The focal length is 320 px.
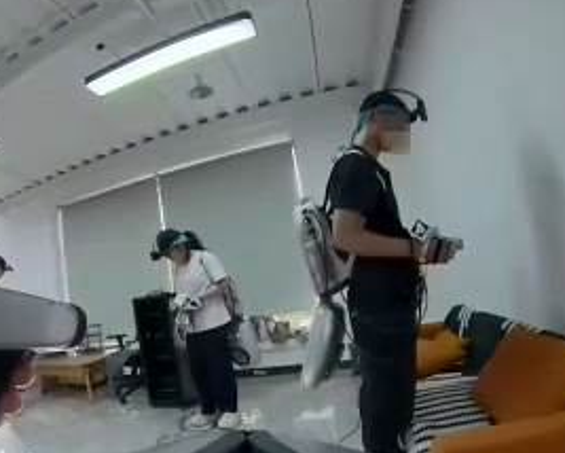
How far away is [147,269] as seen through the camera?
3696 millimetres

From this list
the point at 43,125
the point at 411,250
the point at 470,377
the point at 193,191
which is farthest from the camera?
the point at 193,191

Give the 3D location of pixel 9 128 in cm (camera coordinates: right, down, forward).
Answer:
(-259.8, -105.6, 246.1)

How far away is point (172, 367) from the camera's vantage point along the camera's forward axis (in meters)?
2.586

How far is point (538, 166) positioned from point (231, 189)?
3.046 meters

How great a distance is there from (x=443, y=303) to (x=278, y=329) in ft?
5.583

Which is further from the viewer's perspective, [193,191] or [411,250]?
[193,191]

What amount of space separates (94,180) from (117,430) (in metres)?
3.128

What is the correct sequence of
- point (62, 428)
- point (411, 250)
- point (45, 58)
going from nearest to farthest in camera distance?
point (411, 250) → point (45, 58) → point (62, 428)

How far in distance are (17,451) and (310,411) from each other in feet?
7.600

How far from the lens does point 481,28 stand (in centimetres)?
133.0

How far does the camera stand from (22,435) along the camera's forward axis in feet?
5.998

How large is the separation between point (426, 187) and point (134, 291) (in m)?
3.445

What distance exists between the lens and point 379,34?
2.513 metres

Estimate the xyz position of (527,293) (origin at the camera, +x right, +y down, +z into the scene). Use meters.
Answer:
(1.173, 0.277, 1.298)

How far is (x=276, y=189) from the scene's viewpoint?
3616 millimetres

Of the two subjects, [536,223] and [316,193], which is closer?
[536,223]

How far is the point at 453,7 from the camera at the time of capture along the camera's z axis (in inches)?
59.72

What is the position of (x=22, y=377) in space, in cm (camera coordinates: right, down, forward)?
(-15.1, 8.3, 13.6)

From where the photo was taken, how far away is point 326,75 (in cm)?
314.0

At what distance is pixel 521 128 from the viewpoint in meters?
1.221

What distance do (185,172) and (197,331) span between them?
229.4 centimetres
